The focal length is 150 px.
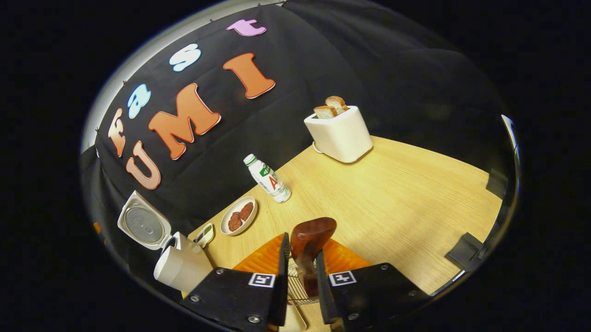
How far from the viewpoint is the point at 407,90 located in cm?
44.2

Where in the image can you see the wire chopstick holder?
(295,288)

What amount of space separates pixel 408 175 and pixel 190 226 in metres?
1.218

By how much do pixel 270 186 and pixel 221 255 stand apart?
13.40 inches

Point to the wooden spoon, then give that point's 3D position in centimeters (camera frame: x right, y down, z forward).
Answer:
(308, 245), at (0.8, 6.1, 9.3)

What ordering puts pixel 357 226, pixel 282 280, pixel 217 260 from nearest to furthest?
pixel 282 280, pixel 357 226, pixel 217 260

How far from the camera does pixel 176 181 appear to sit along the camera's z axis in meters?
0.636

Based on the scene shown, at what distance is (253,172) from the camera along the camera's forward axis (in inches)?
15.54

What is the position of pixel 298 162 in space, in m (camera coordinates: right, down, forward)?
(0.005, -0.036, 0.623)

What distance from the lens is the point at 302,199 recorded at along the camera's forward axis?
15.95 inches

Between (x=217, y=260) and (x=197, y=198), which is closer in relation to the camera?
(x=217, y=260)

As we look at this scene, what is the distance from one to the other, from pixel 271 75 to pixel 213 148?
1.624 ft

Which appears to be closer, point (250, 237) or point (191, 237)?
point (250, 237)

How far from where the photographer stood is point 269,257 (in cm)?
9.5

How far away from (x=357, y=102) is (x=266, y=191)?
2.369 ft

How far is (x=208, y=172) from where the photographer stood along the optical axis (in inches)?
26.33

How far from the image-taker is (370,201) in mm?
268

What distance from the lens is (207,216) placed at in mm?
771

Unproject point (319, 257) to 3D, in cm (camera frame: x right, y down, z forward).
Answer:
(1.8, 7.8, 9.6)
